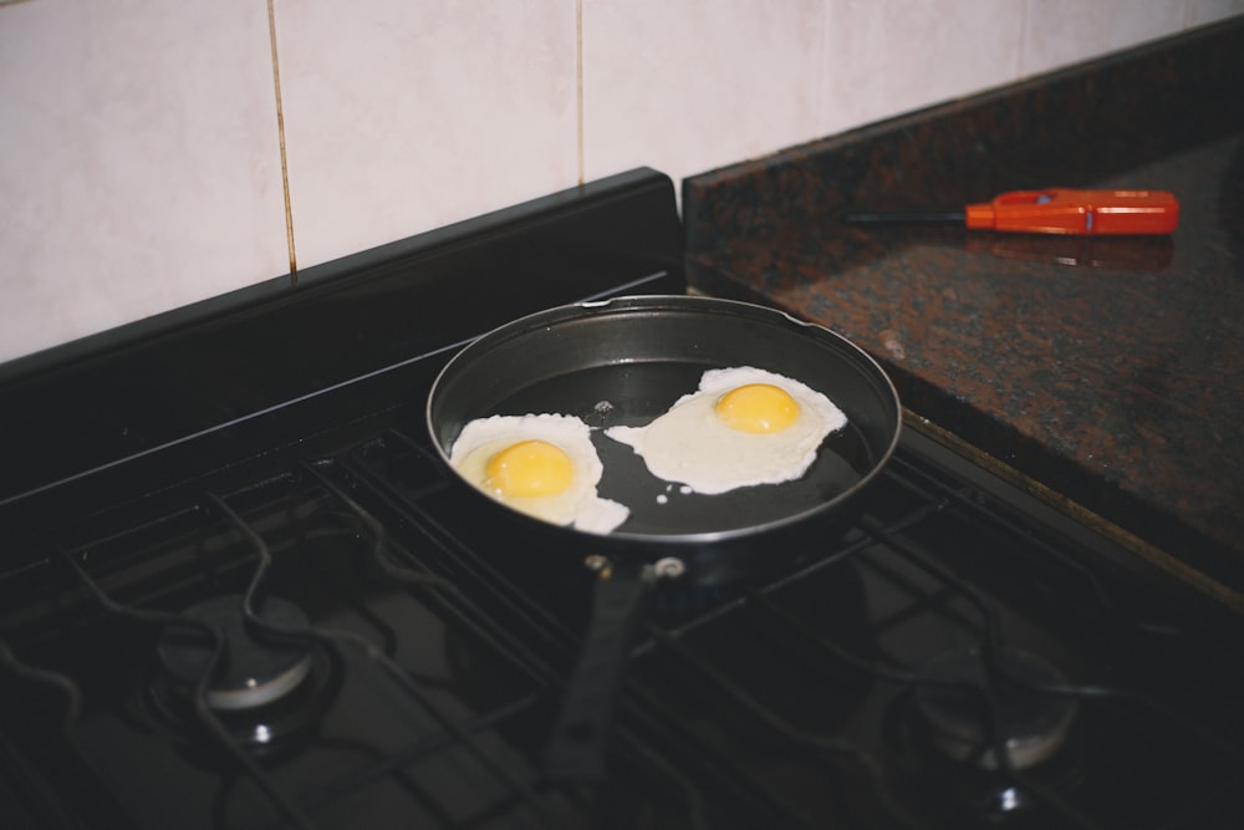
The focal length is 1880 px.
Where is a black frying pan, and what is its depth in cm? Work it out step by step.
Position in the image: (632, 393)
Edges: (546, 770), (785, 315)
Span in the image = √((785 - 546)² + (770 - 315)²) = 514 px
True span ≈ 27.6 cm
Depth = focal length × true span / span in the image = 1880 × 27.6 / 514 = 100.9 cm
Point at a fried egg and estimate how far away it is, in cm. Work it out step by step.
Position in the image: (737, 431)
Edges: (605, 433), (841, 413)
Span in the image = √((841 - 605)² + (433 - 413)²) = 237 px
True span ≈ 12.7 cm
Depth = focal length × true span / span in the image = 1880 × 12.7 / 237 = 100.7 cm
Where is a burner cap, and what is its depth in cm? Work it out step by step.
Position in the image: (1011, 698)
Edges: (916, 693), (1071, 719)
Span in the image = √((1071 - 916)² + (719 - 693)²) = 157 px
True span ≈ 7.0 cm
Depth = focal length × true span / span in the image = 1880 × 7.0 / 157 = 83.8 cm
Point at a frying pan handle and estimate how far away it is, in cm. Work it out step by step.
Position in the image: (601, 672)
Edges: (564, 779), (646, 565)
Span in the image = √((646 - 564)² + (779 - 565)²) = 229 px
True span ≈ 9.8 cm
Depth = focal length × true span / span in the image = 1880 × 9.8 / 229 = 80.5 cm
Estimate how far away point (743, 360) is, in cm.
107.3
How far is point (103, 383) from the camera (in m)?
0.938
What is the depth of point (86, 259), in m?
0.935
